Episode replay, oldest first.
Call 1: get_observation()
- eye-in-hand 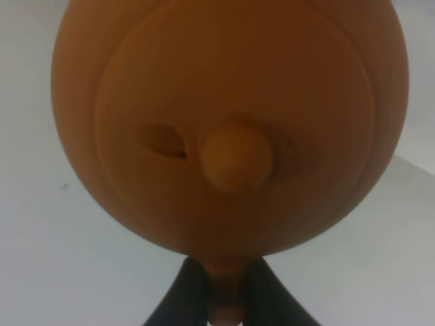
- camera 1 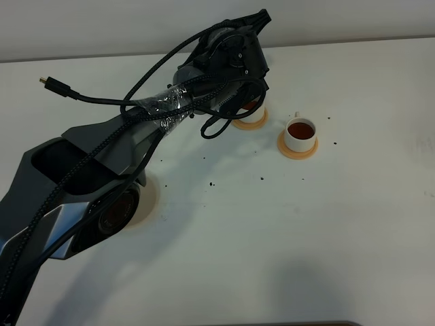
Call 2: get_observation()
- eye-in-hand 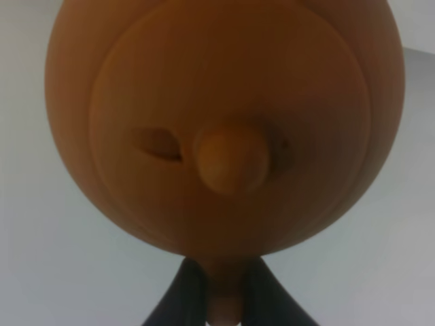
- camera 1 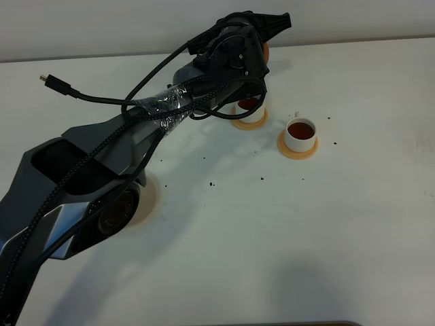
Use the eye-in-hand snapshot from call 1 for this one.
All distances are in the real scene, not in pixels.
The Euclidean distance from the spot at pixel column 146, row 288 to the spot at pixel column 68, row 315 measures 5 cm.
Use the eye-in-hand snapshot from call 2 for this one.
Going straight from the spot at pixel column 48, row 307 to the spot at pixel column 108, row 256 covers 6 cm.
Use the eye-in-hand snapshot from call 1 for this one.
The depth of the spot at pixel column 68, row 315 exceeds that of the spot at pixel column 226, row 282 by 13 cm.
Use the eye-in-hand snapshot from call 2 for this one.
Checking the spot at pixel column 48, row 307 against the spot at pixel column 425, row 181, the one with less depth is the spot at pixel column 425, row 181.
